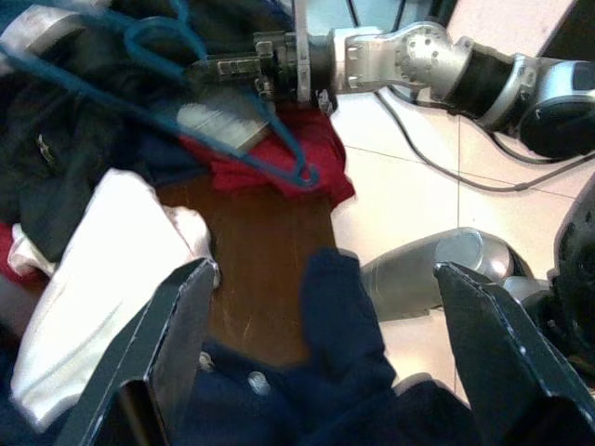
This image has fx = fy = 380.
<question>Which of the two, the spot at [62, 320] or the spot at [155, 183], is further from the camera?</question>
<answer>The spot at [155, 183].</answer>
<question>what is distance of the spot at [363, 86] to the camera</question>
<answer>360 millimetres.</answer>
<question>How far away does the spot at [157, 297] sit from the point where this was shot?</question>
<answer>84 millimetres.</answer>
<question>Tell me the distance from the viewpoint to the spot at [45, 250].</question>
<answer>357 millimetres.</answer>
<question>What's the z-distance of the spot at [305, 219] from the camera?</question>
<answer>409 millimetres.</answer>
